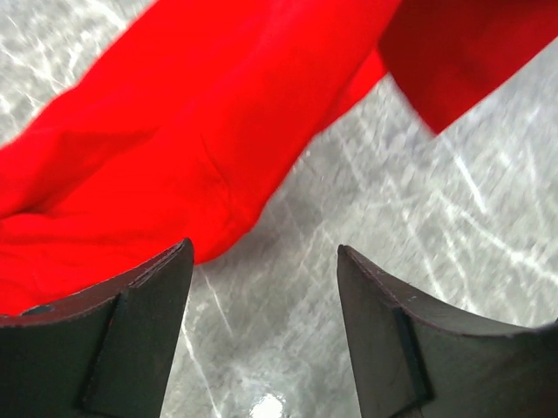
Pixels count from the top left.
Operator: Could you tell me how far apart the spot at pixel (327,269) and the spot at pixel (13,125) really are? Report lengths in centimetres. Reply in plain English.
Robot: Measured in 3D, the distance from the spot at pixel (327,269) to the spot at pixel (13,125) is 27.8 cm.
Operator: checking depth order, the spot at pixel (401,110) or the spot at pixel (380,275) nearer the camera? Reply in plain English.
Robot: Between the spot at pixel (401,110) and the spot at pixel (380,275), the lens is nearest to the spot at pixel (380,275).
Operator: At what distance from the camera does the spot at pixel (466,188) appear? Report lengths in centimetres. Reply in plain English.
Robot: Looking through the camera, the spot at pixel (466,188) is about 32.1 cm away.
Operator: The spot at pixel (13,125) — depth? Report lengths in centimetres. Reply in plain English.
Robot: The spot at pixel (13,125) appears at a camera distance of 27.1 cm.
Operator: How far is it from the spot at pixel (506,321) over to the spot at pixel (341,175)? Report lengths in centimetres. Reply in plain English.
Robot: The direct distance between the spot at pixel (506,321) and the spot at pixel (341,175) works out to 18.7 cm.
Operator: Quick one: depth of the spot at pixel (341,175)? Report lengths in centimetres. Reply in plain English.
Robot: The spot at pixel (341,175) has a depth from the camera of 30.4 cm.
